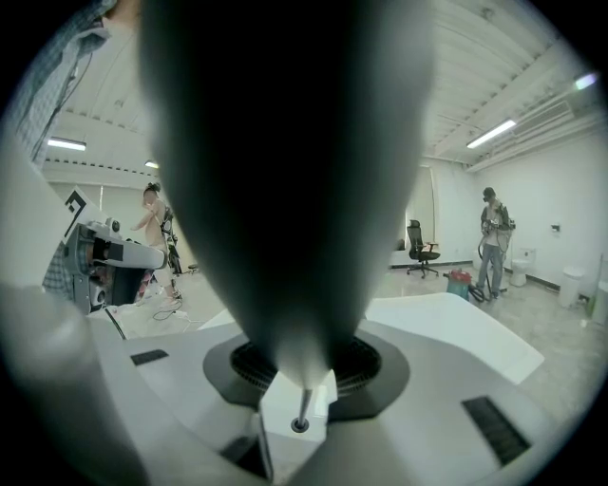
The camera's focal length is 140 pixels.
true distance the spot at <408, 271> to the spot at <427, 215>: 1.33 m.
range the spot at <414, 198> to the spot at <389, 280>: 1.87 m.
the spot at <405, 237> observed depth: 2.63 m.
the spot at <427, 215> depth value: 2.54 m.
